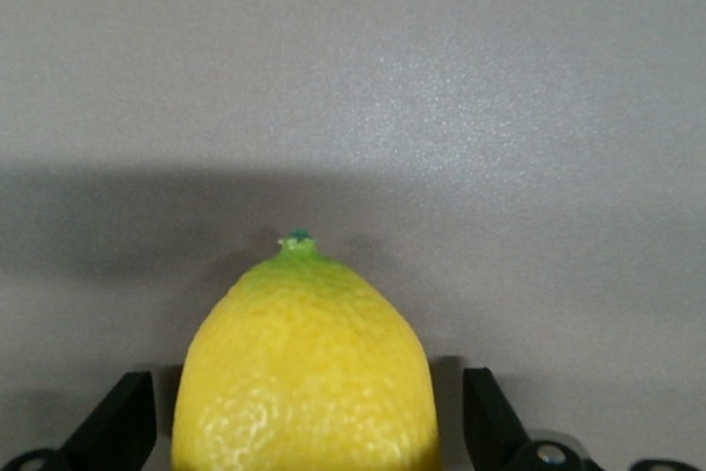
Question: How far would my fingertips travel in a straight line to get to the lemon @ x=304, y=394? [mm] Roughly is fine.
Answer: 67 millimetres.

